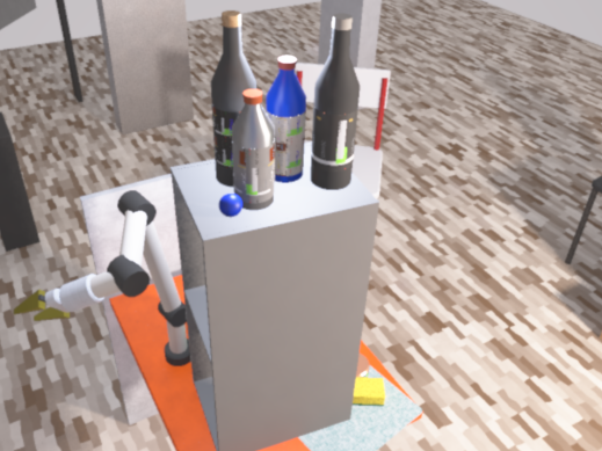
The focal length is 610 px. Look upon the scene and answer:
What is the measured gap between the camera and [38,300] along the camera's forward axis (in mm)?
1125

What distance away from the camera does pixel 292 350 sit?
1210 mm

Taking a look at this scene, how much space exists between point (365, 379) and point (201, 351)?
1.325 feet

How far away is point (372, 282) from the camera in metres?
2.815

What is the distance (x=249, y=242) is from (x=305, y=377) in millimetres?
408

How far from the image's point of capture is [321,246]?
1074mm

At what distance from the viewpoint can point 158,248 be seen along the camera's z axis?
1.310 metres

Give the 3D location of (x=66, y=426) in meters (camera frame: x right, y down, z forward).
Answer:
(-0.831, 0.711, 2.149)

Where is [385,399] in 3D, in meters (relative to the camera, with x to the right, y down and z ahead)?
(0.205, 0.422, 1.490)

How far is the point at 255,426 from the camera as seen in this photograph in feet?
4.289

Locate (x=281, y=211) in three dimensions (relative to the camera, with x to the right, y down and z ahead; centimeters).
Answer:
(-3.4, -2.4, 103.4)

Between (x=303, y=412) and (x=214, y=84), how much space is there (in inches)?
29.57

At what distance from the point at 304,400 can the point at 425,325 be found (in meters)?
1.389

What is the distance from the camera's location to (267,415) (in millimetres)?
1302

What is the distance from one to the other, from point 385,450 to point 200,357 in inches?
38.40

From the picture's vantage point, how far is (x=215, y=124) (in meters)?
1.030

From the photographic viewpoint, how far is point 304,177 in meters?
1.122
